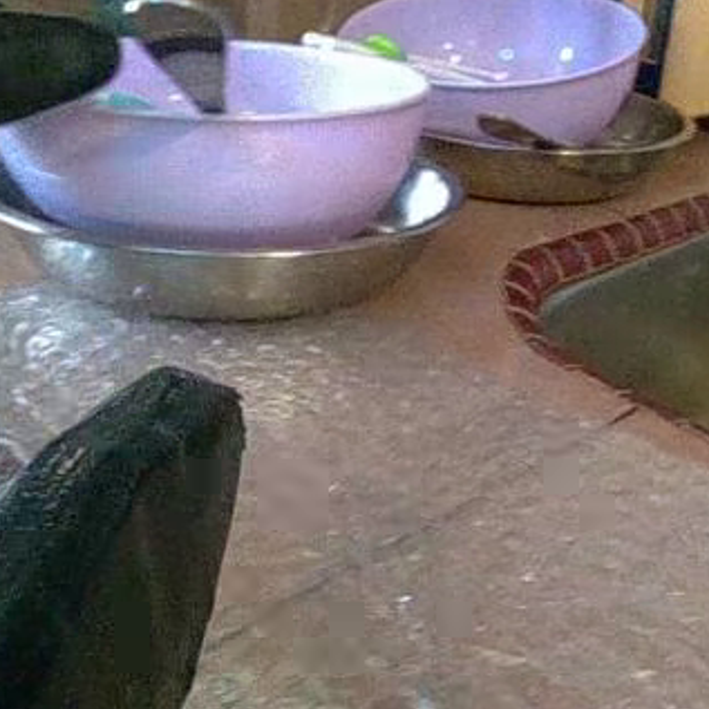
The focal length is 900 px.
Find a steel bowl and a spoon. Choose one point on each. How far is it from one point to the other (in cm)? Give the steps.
Steel bowl: pixel (166, 282), depth ≈ 26.6 cm
Spoon: pixel (186, 36), depth ≈ 24.3 cm
Offset in the image plane ≈ 6.7 cm
Depth offset = 26.6 − 24.3 = 2.3 cm
Straight-line distance = √(offset in the image plane² + depth offset²) = √(6.7² + 2.3²) = 7.1 cm
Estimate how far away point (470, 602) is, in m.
0.184
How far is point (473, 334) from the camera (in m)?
0.294
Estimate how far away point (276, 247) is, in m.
0.274
